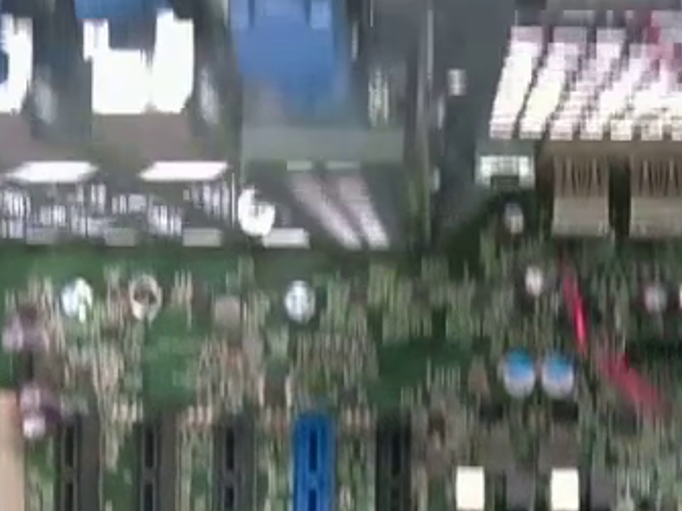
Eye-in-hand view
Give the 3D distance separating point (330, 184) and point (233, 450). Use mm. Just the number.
103

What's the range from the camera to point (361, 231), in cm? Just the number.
17.0

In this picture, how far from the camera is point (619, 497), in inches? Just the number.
7.6

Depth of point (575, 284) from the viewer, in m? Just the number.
0.199

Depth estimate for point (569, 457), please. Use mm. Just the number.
188

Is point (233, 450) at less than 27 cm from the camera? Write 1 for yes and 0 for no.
1

